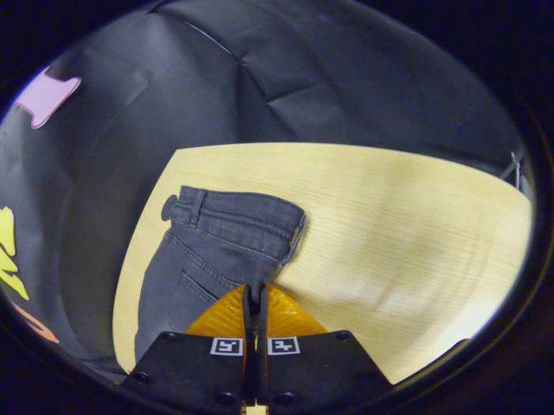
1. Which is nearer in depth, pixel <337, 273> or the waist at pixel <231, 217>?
pixel <337, 273>
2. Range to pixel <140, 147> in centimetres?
around 36.0 centimetres
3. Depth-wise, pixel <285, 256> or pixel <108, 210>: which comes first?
pixel <285, 256>
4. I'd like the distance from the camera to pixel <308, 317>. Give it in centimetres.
around 8.9 centimetres
